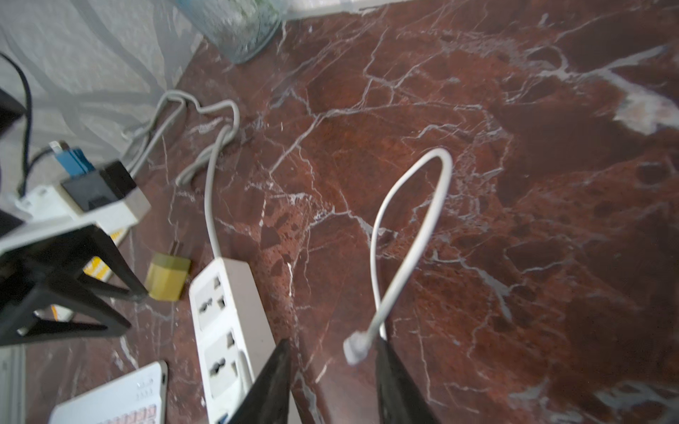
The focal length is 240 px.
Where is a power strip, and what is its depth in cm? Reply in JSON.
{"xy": [234, 339], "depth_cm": 17.9}
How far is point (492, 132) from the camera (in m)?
0.165
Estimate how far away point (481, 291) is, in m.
0.140
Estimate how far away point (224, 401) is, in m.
0.167
